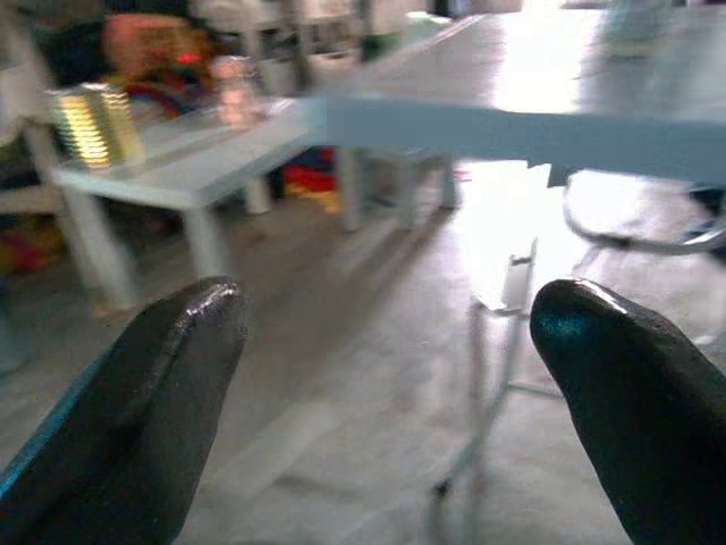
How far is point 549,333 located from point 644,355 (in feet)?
0.088

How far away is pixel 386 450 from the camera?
3.164ft

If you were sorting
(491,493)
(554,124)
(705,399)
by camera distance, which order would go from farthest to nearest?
(491,493), (554,124), (705,399)

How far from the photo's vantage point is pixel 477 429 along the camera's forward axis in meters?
0.940

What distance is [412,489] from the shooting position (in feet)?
2.934

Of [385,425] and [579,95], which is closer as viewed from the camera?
[579,95]

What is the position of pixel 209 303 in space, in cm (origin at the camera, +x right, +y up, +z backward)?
(-2.8, -0.5, -8.2)

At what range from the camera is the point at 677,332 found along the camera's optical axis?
0.074m

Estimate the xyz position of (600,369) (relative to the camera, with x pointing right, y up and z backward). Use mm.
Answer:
(41, -17, -80)

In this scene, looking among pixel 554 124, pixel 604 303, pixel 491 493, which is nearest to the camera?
pixel 604 303

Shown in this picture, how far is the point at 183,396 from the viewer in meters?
0.070

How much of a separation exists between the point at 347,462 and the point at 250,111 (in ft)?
3.130

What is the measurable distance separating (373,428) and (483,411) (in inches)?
9.74

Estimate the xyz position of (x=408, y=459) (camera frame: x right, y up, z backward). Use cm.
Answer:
(9.0, -38.1, -94.6)

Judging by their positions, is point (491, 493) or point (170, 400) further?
point (491, 493)

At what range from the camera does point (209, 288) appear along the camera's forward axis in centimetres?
8.8

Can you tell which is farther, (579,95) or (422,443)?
(422,443)

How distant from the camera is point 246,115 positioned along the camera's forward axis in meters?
1.286

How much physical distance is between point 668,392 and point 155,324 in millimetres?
78

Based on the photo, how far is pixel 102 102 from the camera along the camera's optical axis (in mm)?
1113

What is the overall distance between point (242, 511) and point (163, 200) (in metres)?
0.665

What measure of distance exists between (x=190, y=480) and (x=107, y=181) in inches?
46.63

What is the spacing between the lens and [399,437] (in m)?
0.986
